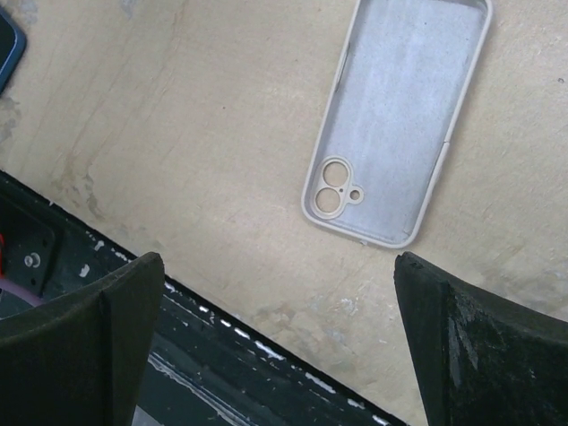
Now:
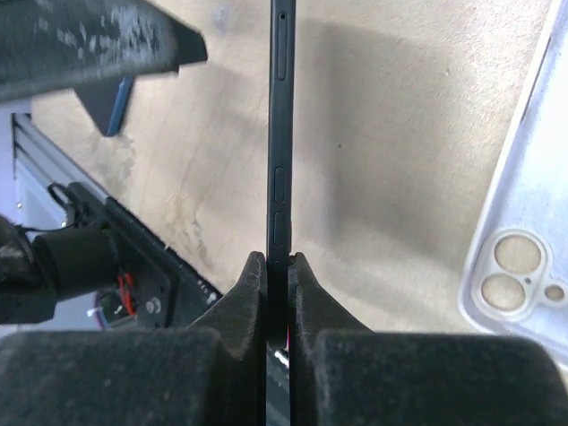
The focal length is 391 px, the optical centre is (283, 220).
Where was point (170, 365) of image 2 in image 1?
on the gripper
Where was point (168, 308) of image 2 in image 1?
[50, 260]
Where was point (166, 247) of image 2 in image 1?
[50, 203]
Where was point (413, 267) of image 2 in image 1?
[273, 192]
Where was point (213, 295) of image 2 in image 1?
[101, 242]
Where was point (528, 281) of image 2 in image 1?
[341, 190]
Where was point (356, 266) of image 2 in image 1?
[233, 197]
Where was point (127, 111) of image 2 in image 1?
[15, 74]
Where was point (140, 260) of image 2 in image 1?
[18, 217]
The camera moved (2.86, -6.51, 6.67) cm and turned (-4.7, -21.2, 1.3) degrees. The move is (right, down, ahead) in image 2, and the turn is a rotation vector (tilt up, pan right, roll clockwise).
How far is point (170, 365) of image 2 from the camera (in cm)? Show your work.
Same point in image 1: it moves with the camera, so can't triangulate
Estimated depth ~ 3.3 cm
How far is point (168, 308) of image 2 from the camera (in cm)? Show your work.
Same point in image 1: (50, 260)
Lens distortion: small
Corrected for the turn = (50, 260) rotated by (4.7, 21.2, -1.3) degrees = (218, 227)
Shift in y = 227 - 308 = -81 px
Pixels from centre = 227 - 220 = 7 px
Depth = (focal length * move down - pixels from centre * move ahead) / shift = (391 * (-6.51) - 7 * 6.67) / (-81) = (-2545.41 - 46.69) / (-81) = -2592.1 / (-81) = 32.0 cm
